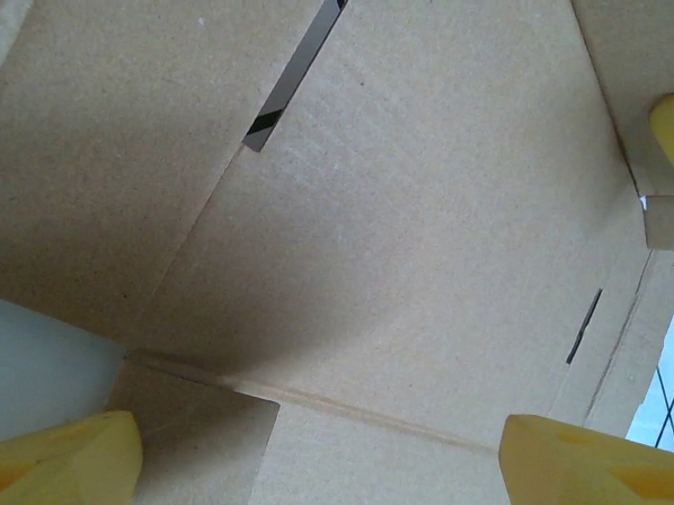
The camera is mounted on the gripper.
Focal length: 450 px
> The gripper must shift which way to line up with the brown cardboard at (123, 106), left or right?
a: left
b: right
a
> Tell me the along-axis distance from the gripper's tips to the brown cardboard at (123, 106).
2.4 centimetres
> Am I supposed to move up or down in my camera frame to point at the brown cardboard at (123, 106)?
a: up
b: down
a
